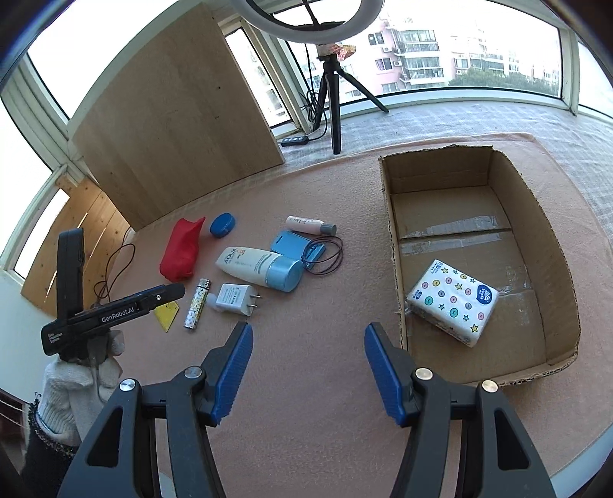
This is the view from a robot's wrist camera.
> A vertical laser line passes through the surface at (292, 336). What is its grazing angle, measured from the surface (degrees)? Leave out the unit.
90
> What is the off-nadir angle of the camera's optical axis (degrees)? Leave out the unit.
41
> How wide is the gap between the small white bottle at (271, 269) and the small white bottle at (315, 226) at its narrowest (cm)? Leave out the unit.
4.6
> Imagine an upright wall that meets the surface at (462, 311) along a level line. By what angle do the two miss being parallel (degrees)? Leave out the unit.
85
